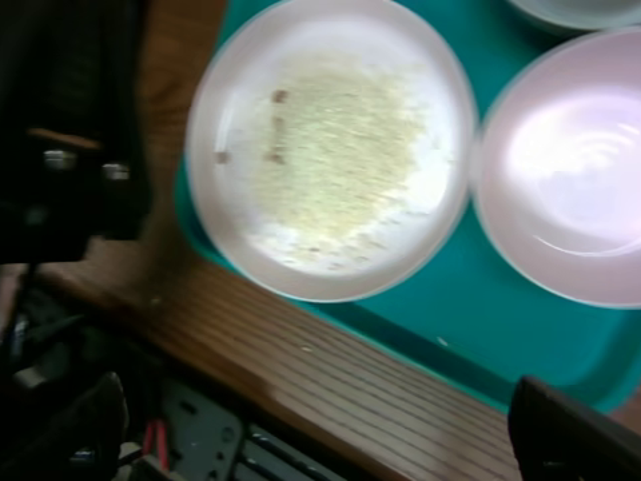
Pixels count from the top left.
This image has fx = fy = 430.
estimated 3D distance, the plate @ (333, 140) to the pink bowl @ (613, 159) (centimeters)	15.1
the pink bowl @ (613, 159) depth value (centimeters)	22.5
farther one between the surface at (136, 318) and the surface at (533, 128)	surface at (136, 318)
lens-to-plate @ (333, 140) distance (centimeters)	26.4
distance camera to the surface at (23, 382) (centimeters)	23.0
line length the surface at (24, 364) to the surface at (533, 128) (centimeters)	41.0
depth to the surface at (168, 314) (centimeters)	34.3
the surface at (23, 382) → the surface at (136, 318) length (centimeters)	12.6
